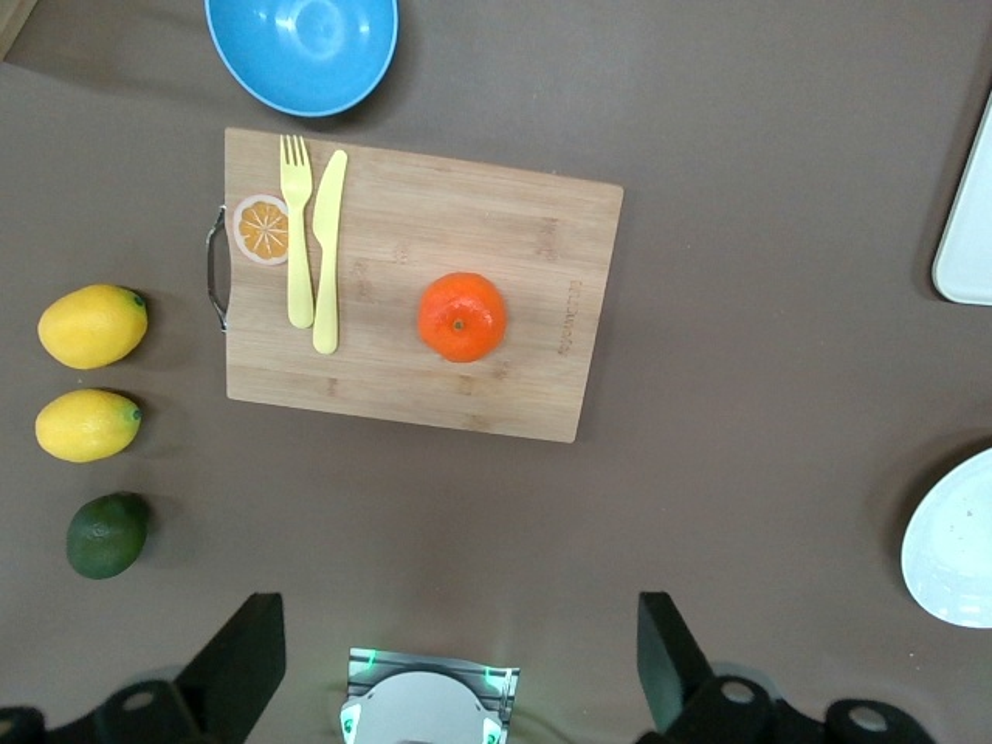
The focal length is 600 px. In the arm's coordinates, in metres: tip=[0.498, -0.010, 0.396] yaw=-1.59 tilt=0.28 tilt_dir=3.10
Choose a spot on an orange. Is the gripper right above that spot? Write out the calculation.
Orange: at (462, 310)
Going straight down, the gripper lands at: (488, 304)
Gap right in the image: about -0.021 m
Gap up in the image: about -0.003 m
Image right, in the arm's axes = (cos(yaw), sin(yaw)) = (cos(-1.59), sin(-1.59)) = (-0.019, -1.000)
Image up, in the arm's axes = (-sin(yaw), cos(yaw)) = (1.000, -0.019)
Move = gap right * image right + gap up * image up = -0.021 * (-0.019, -1.000) + (-0.003) * (1.000, -0.019) = (-0.003, 0.021) m
Goal = tip + move = (0.498, -0.010) + (-0.003, 0.021) = (0.495, 0.011) m
Length of the move = sqrt((-0.003)^2 + 0.021^2) = 0.021 m
Lined up (within 0.02 m)? 0.021 >= 0.02, so no
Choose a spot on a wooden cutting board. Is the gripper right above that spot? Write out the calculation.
Wooden cutting board: at (425, 217)
Going straight down, the gripper lands at: (488, 304)
Gap right in the image: about -0.052 m
Gap up in the image: about 0.063 m
Image right, in the arm's axes = (cos(yaw), sin(yaw)) = (cos(-1.59), sin(-1.59)) = (-0.019, -1.000)
Image up, in the arm's axes = (-sin(yaw), cos(yaw)) = (1.000, -0.019)
Move = gap right * image right + gap up * image up = -0.052 * (-0.019, -1.000) + 0.063 * (1.000, -0.019) = (0.064, 0.051) m
Goal = tip + move = (0.498, -0.010) + (0.064, 0.051) = (0.562, 0.041) m
Length of the move = sqrt(0.064^2 + 0.051^2) = 0.082 m
Lined up (within 0.02 m)? 0.082 >= 0.02, so no
